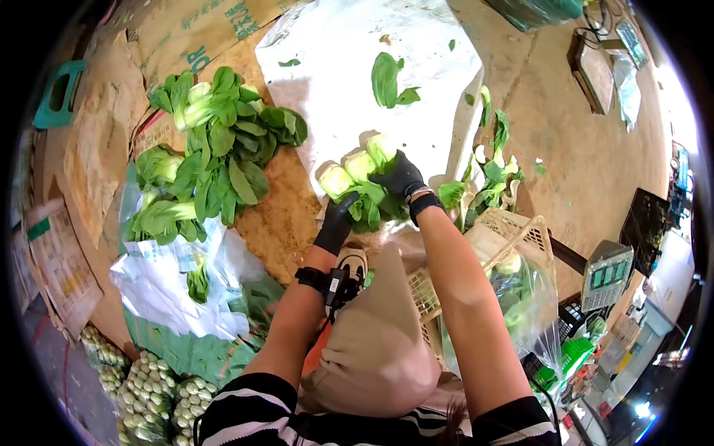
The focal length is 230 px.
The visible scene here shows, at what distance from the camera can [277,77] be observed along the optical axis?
1.357 feet

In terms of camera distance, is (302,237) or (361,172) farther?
(302,237)

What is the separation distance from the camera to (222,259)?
531 millimetres

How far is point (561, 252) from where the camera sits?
0.451 metres

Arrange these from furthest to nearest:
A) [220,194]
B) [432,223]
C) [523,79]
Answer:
[523,79] > [220,194] > [432,223]

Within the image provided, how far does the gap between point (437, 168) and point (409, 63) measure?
0.898 ft

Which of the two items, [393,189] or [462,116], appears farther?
[462,116]

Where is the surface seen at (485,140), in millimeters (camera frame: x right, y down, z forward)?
(338, -227, 524)

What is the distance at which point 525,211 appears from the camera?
0.616 meters

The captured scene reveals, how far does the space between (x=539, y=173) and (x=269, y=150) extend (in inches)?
31.59

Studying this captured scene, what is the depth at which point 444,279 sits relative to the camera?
294 millimetres

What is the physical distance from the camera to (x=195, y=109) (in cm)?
33.7

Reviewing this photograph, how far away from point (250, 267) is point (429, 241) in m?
0.455

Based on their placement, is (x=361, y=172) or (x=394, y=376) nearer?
(x=394, y=376)

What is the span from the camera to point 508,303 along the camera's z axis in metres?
0.384

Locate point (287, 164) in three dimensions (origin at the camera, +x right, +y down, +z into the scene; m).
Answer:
(-0.167, -0.136, 0.489)

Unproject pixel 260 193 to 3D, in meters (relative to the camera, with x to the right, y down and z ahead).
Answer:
(-0.215, -0.067, 0.456)

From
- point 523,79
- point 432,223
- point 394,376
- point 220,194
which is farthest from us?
point 523,79

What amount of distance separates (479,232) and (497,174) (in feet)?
0.702

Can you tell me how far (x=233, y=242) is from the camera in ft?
1.710

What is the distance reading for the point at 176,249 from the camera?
0.475 meters

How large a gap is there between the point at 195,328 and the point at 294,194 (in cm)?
53.9

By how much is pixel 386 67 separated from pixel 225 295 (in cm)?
73.7
